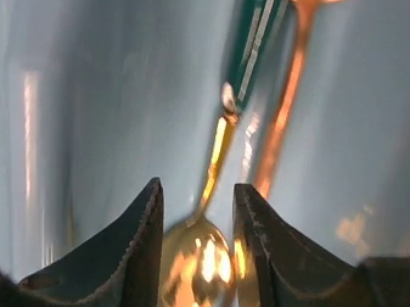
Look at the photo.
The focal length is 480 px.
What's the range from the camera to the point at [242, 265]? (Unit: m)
approx. 0.109 m
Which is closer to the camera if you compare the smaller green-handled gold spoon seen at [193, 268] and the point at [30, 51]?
the point at [30, 51]
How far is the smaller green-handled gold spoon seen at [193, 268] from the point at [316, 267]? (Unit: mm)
approx. 132 mm
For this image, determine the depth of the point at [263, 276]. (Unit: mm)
approx. 81 mm
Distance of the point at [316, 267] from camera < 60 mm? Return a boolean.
false
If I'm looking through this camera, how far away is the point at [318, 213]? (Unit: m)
approx. 0.203 m
